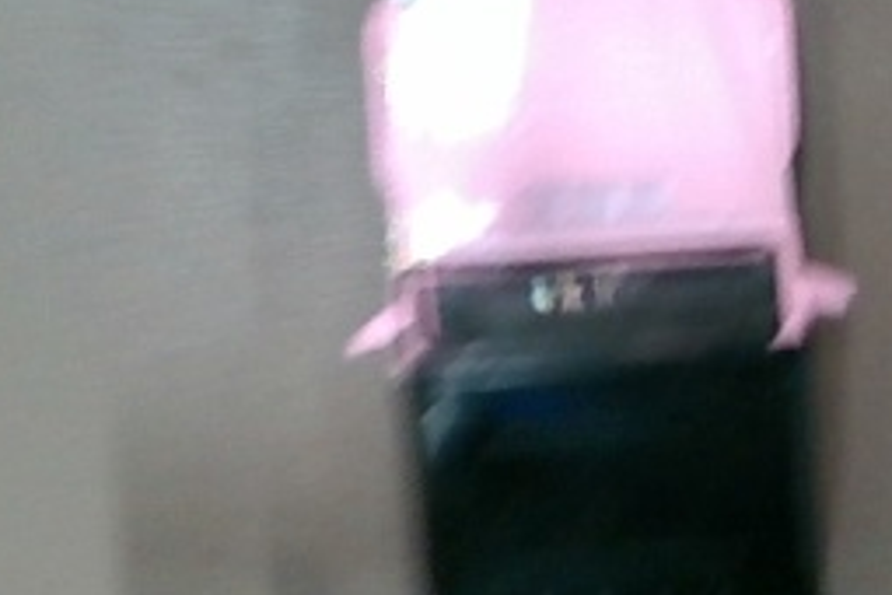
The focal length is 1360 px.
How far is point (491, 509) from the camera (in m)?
0.150
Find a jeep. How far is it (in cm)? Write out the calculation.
Pixel: (589, 89)
Endpoints: (411, 427), (809, 427)
Span in pixels = 809 - 411 = 398 px
True span ≈ 4.4 cm
Distance = focal length × true span / span in pixels = 1360 × 4.4 / 398 = 15.0 cm
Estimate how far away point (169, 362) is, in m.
0.183
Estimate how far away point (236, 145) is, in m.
0.181
